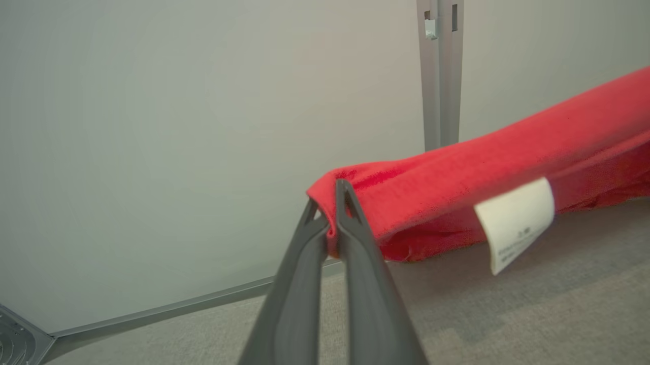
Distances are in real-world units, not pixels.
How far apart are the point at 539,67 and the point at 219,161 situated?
0.52 m

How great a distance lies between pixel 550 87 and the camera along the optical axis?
39.2cm

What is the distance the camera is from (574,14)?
338 mm

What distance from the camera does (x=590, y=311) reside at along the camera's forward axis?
0.14 m

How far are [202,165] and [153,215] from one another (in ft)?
0.45

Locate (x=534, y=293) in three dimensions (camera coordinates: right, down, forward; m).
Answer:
(0.138, 0.078, 0.156)

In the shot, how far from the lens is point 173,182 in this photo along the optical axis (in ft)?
1.28

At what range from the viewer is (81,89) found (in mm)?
312

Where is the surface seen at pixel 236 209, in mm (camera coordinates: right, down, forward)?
(-153, 61, 430)

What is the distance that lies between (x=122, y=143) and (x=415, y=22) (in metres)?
0.44

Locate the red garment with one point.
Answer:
[508, 167]

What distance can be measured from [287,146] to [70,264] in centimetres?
48.3

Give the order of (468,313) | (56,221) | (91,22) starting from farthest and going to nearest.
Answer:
(56,221), (91,22), (468,313)

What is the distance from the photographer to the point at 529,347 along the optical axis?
128 mm

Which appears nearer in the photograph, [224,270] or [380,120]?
[380,120]

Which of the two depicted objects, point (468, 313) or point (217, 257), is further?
point (217, 257)

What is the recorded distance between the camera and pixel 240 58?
0.32m

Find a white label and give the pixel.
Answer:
(516, 223)

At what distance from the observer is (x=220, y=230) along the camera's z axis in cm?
44.7
